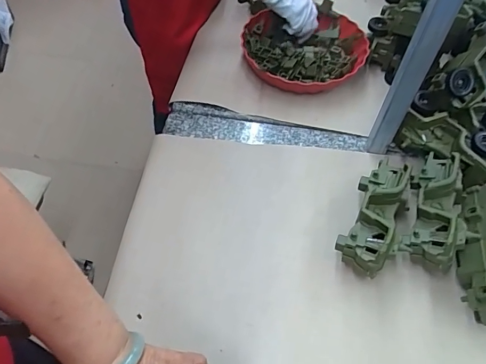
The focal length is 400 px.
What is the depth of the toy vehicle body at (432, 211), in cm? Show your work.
Edge pixels: (455, 152), (425, 260)
True size ~ 15.9 cm
Size in the image = sqrt((455 - 425)**2 + (260 - 152)**2) = 112 px
Distance = focal length * true size / size in the image = 400 * 15.9 / 112 = 56.8 cm
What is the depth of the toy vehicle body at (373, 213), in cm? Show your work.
Edge pixels: (406, 164), (364, 273)
True size ~ 16.5 cm
Size in the image = sqrt((406 - 364)**2 + (273 - 164)**2) = 117 px
Distance = focal length * true size / size in the image = 400 * 16.5 / 117 = 56.4 cm
